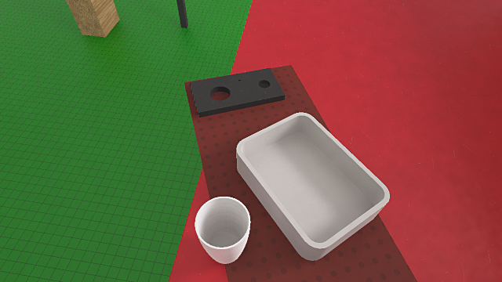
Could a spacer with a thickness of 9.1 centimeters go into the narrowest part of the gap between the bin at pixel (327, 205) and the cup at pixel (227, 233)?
no
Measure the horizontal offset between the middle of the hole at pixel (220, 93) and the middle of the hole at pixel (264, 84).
roughly 11.3 centimeters
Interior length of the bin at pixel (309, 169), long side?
roughly 22.5 centimeters
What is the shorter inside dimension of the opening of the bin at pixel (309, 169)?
roughly 16.4 centimeters
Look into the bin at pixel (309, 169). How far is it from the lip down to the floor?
roughly 5.2 centimeters
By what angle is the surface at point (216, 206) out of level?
roughly 87°
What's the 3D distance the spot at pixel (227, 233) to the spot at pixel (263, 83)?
roughly 39.4 centimeters
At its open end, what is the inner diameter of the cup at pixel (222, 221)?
roughly 7.3 centimeters
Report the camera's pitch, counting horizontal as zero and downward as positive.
roughly 52°
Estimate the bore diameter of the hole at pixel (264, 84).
roughly 3.0 centimeters
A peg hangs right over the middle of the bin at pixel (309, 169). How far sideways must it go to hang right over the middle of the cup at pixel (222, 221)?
roughly 18.8 centimeters
